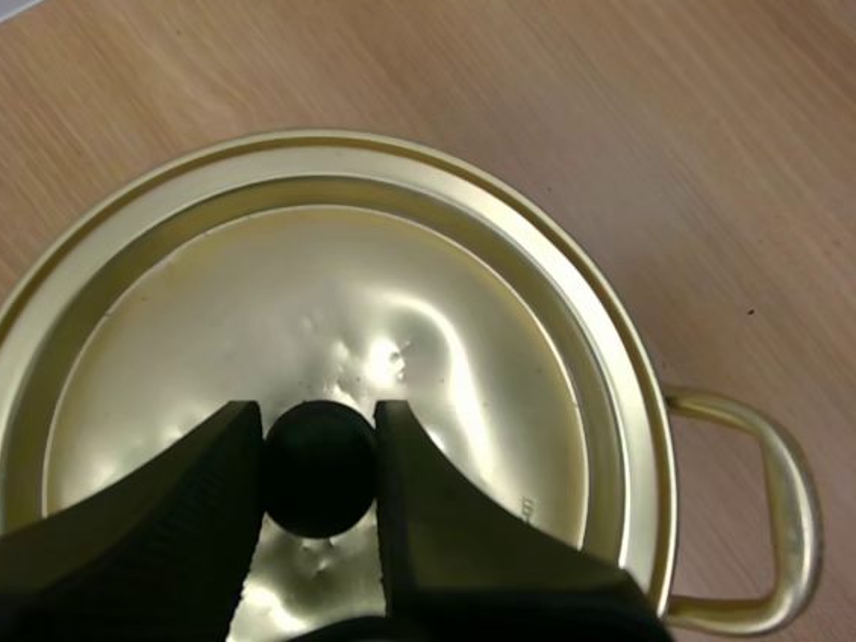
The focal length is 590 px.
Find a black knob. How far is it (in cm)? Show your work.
Pixel: (318, 451)
Edge pixels: (318, 400), (318, 536)
Size in pixels = 536 - 400 = 136 px
Actual size ~ 2.8 cm
Depth = focal length * actual size / size in pixels = 590 * 2.8 / 136 = 12.1 cm
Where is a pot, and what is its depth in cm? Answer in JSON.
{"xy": [282, 270], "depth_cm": 14.9}
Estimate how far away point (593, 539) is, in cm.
14.1
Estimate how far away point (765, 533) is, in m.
0.212
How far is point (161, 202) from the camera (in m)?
0.147
